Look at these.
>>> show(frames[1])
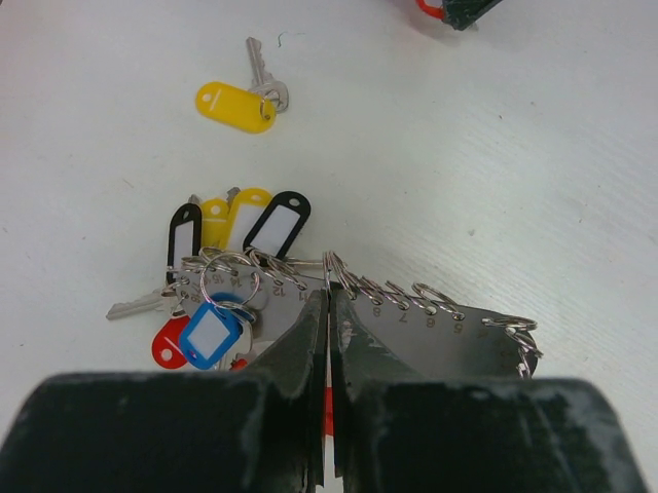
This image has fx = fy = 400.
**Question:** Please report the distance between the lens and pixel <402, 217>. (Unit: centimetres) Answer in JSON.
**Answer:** {"estimate_cm": 22}

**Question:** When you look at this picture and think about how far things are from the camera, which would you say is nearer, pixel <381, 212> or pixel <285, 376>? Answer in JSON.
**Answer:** {"estimate": "pixel <285, 376>"}

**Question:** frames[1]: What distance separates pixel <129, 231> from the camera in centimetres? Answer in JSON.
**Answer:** {"estimate_cm": 22}

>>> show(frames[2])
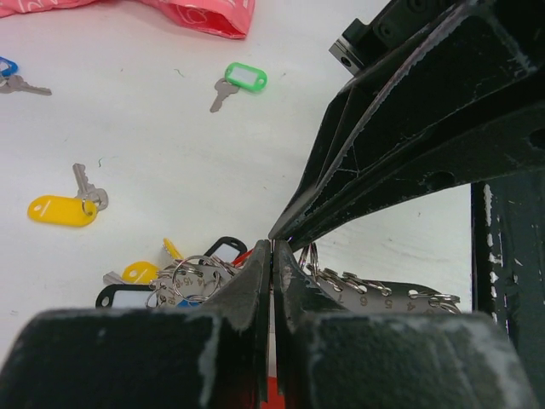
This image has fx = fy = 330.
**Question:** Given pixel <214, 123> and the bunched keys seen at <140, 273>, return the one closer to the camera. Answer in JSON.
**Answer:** {"estimate": "bunched keys seen at <140, 273>"}

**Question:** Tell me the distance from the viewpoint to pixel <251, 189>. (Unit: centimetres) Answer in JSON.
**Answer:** {"estimate_cm": 27}

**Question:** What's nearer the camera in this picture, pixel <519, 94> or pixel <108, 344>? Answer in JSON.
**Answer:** {"estimate": "pixel <108, 344>"}

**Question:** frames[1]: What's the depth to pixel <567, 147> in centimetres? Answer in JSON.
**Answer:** {"estimate_cm": 22}

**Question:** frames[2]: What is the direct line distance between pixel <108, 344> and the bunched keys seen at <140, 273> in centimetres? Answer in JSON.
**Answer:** {"estimate_cm": 21}

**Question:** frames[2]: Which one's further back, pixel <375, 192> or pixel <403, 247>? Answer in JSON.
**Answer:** {"estimate": "pixel <403, 247>"}

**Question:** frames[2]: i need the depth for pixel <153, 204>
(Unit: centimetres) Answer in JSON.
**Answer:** {"estimate_cm": 25}

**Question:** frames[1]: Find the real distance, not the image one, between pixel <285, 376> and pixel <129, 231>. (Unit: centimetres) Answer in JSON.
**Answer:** {"estimate_cm": 18}

